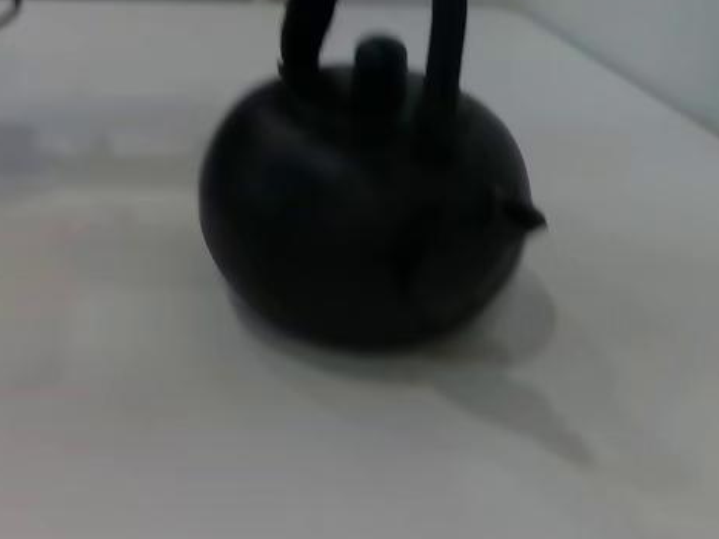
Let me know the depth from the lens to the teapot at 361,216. 0.319 m
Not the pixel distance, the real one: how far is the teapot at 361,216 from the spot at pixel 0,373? 0.139 m
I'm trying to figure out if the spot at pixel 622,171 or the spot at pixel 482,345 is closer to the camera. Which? The spot at pixel 482,345
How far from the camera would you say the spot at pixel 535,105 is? 0.628 m
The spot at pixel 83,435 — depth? 0.310 m
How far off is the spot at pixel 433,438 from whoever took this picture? 0.320 m
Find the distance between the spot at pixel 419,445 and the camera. 0.316 m
